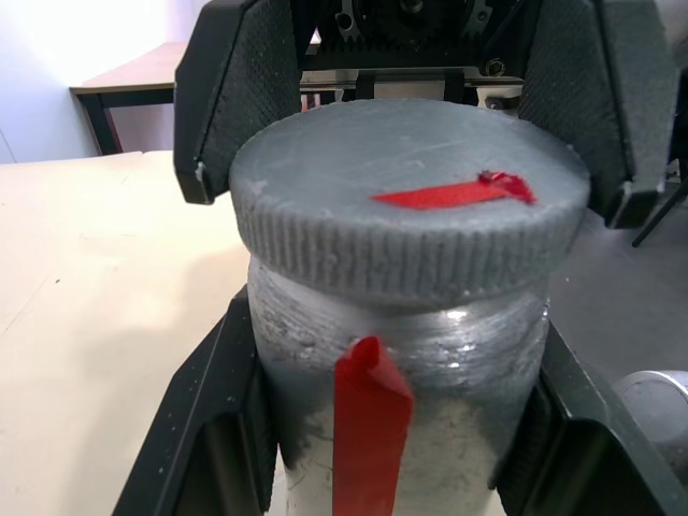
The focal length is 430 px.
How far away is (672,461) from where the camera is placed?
0.30 metres

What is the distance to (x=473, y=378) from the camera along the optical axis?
5.5 cm

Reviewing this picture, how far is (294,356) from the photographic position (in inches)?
2.31

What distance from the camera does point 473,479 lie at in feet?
0.21

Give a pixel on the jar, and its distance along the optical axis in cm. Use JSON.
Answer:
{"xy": [412, 433], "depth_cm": 5.8}

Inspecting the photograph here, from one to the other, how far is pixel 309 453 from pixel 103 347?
0.28 meters

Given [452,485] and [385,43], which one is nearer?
[452,485]

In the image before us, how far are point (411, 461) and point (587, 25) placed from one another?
6.9 cm

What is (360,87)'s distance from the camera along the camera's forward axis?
4.48 inches

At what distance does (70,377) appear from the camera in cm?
26.7

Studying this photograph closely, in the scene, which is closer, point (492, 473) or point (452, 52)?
point (492, 473)

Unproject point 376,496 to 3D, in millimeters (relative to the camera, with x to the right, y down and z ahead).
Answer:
(5, 36, 64)

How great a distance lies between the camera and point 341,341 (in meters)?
0.06

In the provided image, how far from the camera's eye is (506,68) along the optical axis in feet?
0.34

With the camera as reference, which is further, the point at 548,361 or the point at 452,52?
the point at 452,52

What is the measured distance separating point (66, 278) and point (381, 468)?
1.286ft

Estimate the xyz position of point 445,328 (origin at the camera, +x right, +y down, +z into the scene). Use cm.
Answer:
(1.3, 0.9, 5.3)
